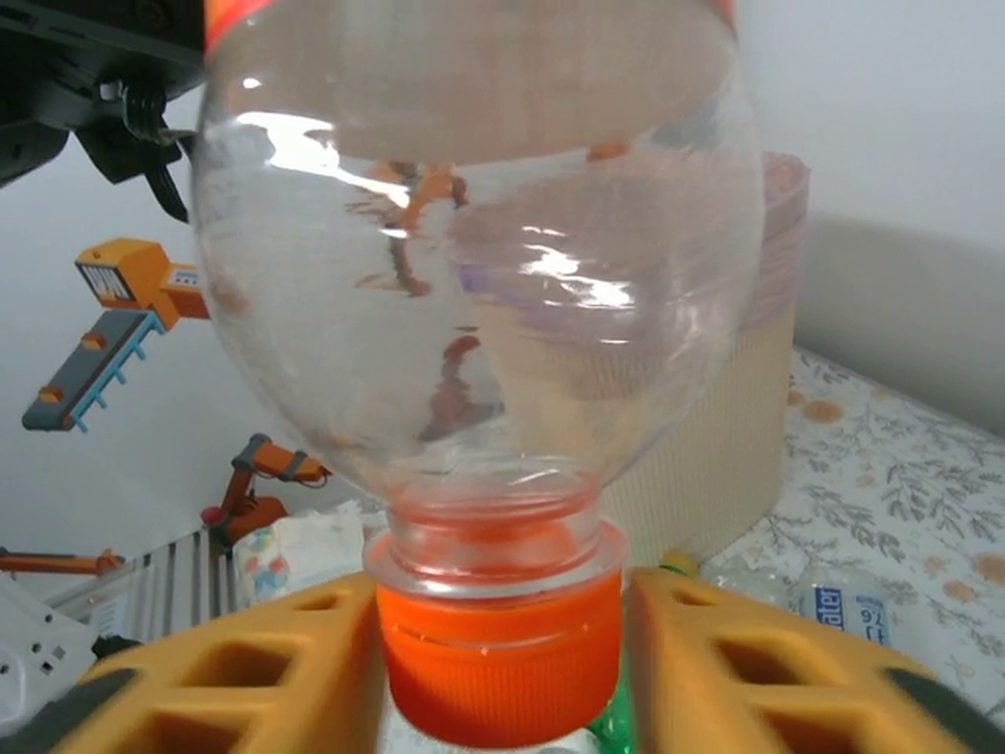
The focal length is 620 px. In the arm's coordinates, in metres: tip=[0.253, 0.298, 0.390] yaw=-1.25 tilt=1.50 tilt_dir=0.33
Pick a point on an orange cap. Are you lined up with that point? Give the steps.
Orange cap: pixel (482, 674)
Going straight down, the gripper lands at: (508, 601)
Offset right in the picture ≈ 0.000 m
Offset up in the picture ≈ -0.020 m
Picture right, in the arm's axes = (cos(yaw), sin(yaw)) = (cos(-1.25), sin(-1.25)) = (0.315, -0.949)
Picture up, in the arm's axes = (-sin(yaw), cos(yaw)) = (0.949, 0.315)
Move = offset right × picture right + offset up × picture up = 0.000 × (0.315, -0.949) + (-0.020) × (0.949, 0.315) = (-0.019, -0.006) m
New position = tip + move = (0.253, 0.298) + (-0.019, -0.006) = (0.234, 0.292) m
Length of the move = √((-0.019)² + (-0.006)²) = 0.01992 m
Lined up (within 0.02 m)? 0.01992 < 0.02, so yes
